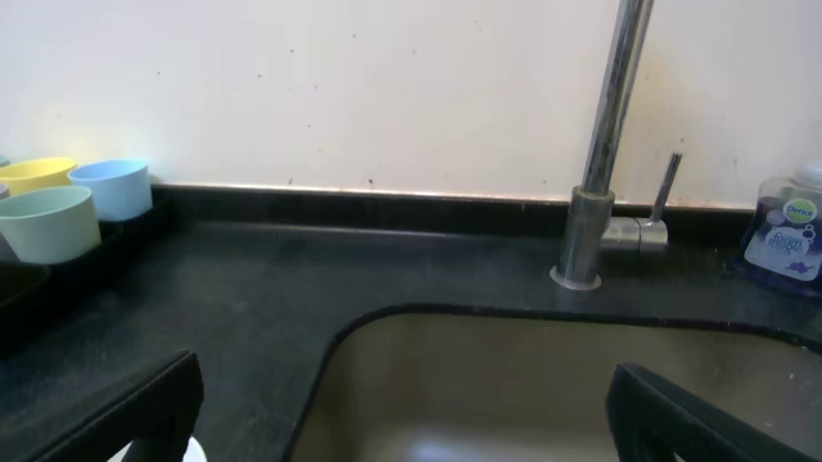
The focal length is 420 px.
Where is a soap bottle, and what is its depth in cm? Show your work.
Location: (784, 238)
Endpoints: (780, 177), (780, 288)
Apparent span = 288 - 177 = 111 px
True span ≈ 11.1 cm
Depth = focal length · true span / apparent span = 420 · 11.1 / 111 = 42.0 cm
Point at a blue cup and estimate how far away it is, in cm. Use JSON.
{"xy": [114, 186], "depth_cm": 44.4}
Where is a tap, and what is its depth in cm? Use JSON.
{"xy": [604, 167], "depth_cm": 37.1}
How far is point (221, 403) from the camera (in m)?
0.286
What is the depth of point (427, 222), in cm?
50.6
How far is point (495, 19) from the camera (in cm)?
41.7
